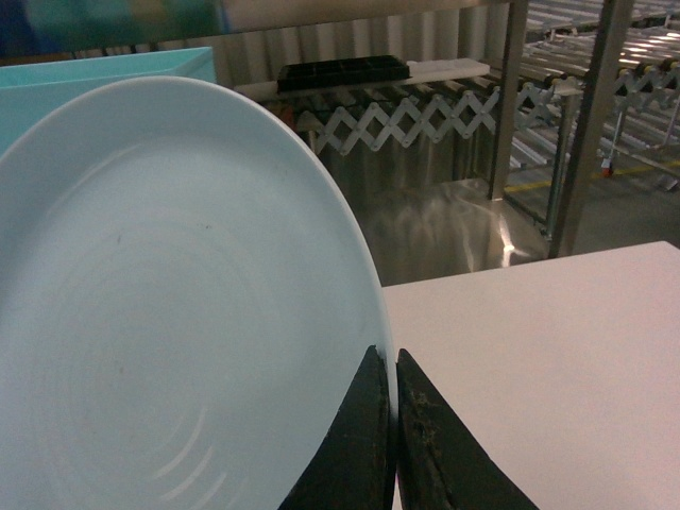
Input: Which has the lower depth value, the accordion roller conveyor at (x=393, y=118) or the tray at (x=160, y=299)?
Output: the tray
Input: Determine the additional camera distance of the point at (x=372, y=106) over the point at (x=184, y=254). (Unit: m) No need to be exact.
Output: about 1.18 m
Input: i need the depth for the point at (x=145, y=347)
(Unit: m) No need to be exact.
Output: about 0.13 m
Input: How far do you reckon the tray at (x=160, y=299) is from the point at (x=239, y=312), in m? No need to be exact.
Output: about 0.03 m
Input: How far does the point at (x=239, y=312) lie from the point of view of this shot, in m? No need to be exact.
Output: about 0.12 m
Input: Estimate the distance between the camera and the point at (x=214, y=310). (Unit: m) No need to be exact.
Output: about 0.13 m
